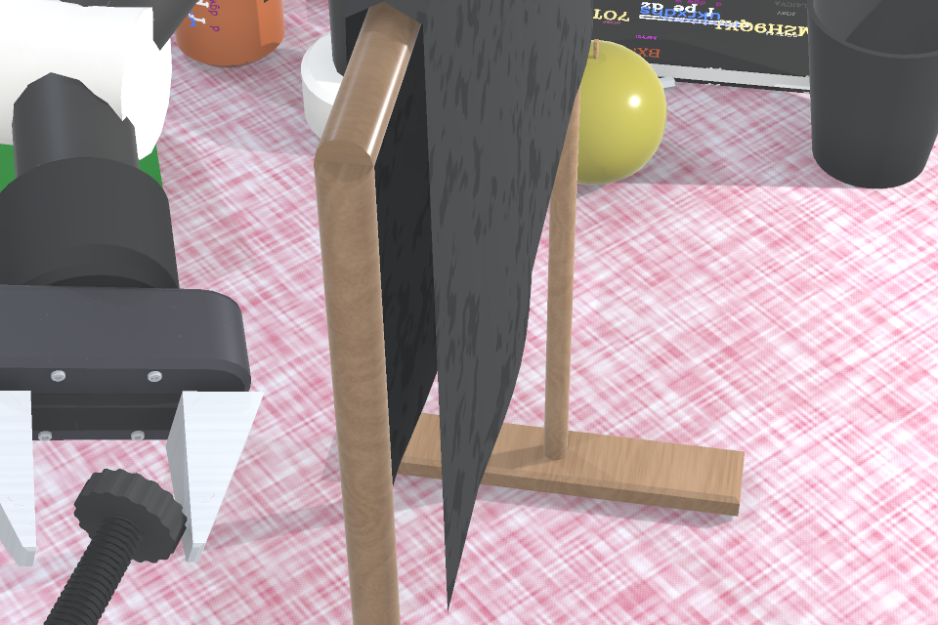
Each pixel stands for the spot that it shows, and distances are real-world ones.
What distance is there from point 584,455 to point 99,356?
23.7 cm

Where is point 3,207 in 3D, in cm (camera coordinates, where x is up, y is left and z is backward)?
(3.9, 17.4, -71.8)

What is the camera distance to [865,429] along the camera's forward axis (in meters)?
0.85

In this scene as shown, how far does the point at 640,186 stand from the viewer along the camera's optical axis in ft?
3.19

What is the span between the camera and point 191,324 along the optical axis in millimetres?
695

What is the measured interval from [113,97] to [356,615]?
15.63 inches

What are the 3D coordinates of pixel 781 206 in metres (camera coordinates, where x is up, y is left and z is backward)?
(0.053, -0.156, -0.958)

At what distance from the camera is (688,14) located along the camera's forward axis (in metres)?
1.06

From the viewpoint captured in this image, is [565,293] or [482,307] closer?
[482,307]

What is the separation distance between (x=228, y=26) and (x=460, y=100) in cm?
65.4

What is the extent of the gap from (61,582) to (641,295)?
0.30 m

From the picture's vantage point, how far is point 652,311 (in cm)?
90.5

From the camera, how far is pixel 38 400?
67.9 centimetres

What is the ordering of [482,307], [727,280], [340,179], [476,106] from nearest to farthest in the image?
[340,179] → [476,106] → [482,307] → [727,280]

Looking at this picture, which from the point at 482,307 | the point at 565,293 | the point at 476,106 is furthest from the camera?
the point at 565,293

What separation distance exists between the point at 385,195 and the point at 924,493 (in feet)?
1.55

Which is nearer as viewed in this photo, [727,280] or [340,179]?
[340,179]

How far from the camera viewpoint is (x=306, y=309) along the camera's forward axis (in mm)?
908

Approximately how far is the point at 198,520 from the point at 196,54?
1.411 ft

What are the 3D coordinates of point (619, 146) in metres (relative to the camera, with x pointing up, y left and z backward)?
(0.080, -0.073, -0.931)

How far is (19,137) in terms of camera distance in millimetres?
749

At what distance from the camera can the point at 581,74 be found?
0.61m

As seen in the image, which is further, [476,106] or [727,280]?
[727,280]
